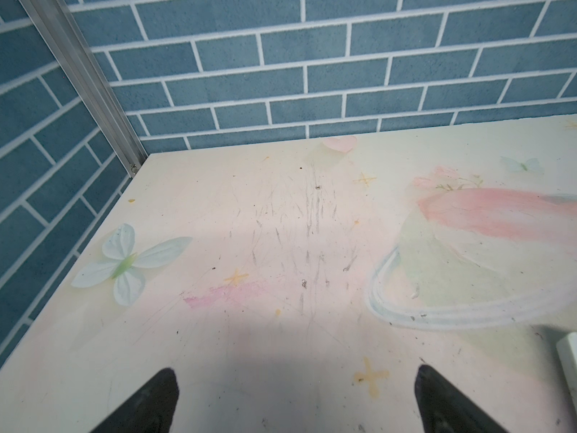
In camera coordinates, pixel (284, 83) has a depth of 15.6 inches.
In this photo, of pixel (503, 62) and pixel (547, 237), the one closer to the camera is pixel (547, 237).
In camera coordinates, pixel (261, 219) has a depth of 11.3 inches.
